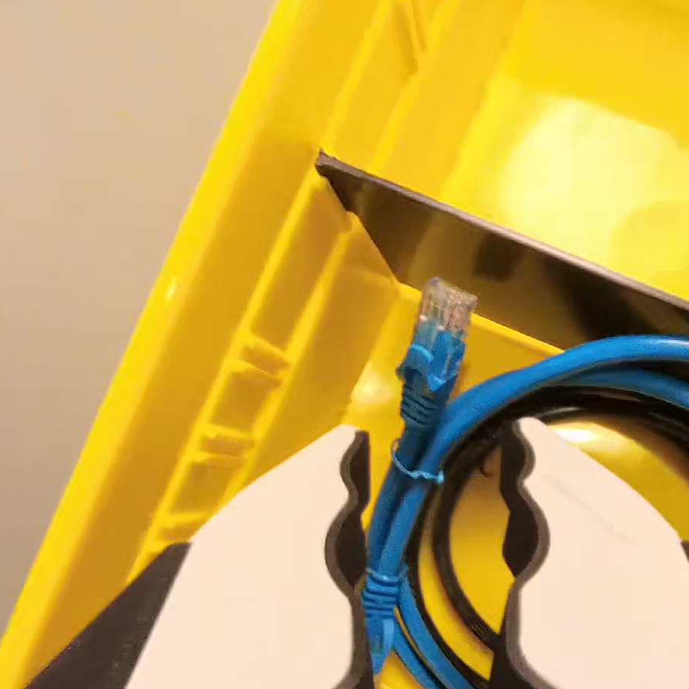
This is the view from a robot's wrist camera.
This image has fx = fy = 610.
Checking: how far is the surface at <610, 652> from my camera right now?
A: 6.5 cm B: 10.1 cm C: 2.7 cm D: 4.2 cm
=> A
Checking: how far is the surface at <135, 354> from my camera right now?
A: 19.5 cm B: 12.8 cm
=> B
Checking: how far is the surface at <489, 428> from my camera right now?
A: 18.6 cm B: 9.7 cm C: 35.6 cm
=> A
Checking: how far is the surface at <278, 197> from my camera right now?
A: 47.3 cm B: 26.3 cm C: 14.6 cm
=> C
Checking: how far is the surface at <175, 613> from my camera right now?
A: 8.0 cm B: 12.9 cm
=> A
